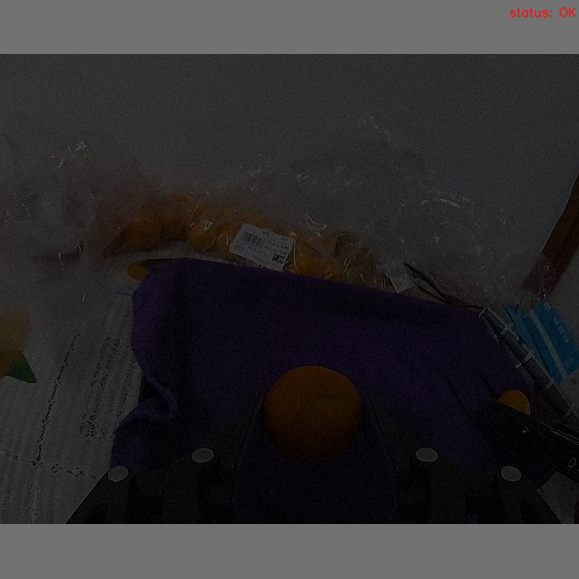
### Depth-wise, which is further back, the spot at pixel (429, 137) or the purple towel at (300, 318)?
The spot at pixel (429, 137).

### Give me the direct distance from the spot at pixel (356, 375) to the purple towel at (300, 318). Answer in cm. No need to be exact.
6 cm.

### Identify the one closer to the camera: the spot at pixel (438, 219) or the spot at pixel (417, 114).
The spot at pixel (417, 114).

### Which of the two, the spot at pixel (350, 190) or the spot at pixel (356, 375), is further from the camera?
The spot at pixel (350, 190).

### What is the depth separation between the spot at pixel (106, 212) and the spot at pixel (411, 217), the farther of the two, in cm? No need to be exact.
16 cm.

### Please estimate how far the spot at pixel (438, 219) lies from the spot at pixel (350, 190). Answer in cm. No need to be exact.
15 cm.

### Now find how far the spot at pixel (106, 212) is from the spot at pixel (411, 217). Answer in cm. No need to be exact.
36 cm.

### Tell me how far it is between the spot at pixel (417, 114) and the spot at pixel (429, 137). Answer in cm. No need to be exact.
4 cm.

